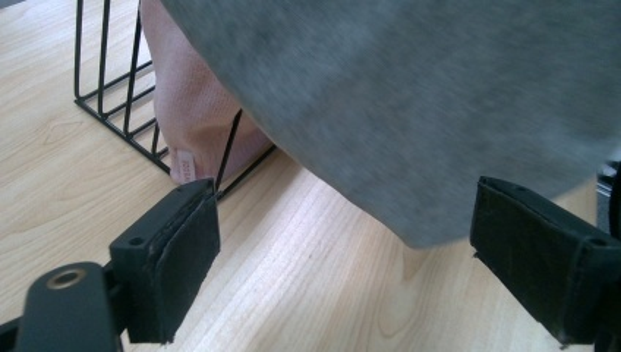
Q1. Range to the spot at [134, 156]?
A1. approx. 0.249 metres

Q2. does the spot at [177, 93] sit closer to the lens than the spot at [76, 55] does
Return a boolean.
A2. true

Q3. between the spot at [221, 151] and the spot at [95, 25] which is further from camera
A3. the spot at [95, 25]

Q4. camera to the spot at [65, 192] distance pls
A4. approx. 0.224 metres

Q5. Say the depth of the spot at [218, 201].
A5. approx. 0.237 metres

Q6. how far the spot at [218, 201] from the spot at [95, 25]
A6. approx. 0.258 metres

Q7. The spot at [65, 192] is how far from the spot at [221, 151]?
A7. approx. 0.117 metres

